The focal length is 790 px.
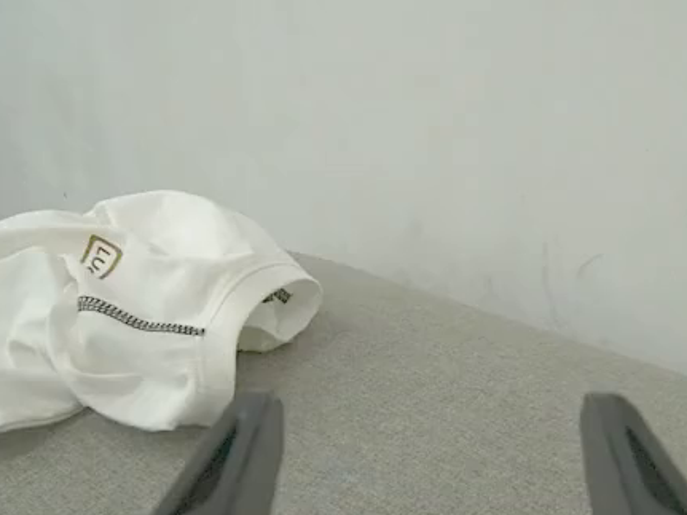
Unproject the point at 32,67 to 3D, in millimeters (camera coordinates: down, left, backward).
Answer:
(-255, 420, -1138)

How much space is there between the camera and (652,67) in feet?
1.660

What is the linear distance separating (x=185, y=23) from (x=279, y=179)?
0.191 m

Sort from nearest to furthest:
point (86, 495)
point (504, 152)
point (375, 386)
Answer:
1. point (86, 495)
2. point (375, 386)
3. point (504, 152)

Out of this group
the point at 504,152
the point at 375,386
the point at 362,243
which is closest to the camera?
the point at 375,386

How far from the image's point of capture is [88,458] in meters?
0.367

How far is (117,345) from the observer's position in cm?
37.8

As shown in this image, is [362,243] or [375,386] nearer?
[375,386]

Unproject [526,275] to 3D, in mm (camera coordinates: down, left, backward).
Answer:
(15, -150, -639)

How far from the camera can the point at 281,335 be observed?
1.491 ft

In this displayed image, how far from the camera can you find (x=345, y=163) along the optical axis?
755 millimetres

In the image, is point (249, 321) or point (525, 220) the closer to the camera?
point (249, 321)

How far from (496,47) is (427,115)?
0.092 metres

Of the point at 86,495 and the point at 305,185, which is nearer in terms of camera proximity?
the point at 86,495

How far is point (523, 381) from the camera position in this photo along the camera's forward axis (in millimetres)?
413

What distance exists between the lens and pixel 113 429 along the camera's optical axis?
38.5 centimetres

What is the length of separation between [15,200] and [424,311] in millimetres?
1033

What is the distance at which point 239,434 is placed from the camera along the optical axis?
101 mm

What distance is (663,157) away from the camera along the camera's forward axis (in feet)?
1.703

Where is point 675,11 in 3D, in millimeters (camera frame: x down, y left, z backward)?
(-154, -207, -484)

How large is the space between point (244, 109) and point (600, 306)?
429 mm

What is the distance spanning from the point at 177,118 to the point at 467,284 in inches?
16.56

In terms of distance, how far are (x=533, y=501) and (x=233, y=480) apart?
24.6 centimetres
